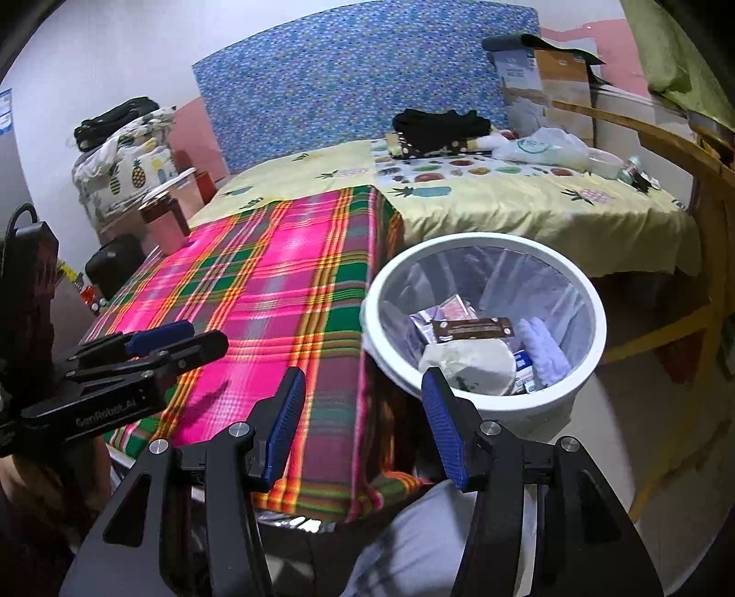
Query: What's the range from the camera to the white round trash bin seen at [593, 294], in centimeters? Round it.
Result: Roughly 21 cm from the viewpoint.
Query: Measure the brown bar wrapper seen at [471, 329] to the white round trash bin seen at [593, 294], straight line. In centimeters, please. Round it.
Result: approx 14 cm
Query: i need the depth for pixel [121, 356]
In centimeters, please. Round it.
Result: 15 cm.
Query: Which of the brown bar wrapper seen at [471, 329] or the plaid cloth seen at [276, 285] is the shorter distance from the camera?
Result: The brown bar wrapper is nearer.
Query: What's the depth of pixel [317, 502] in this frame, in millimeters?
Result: Somewhere near 147 mm.
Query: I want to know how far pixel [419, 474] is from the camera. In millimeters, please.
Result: Roughly 363 mm.
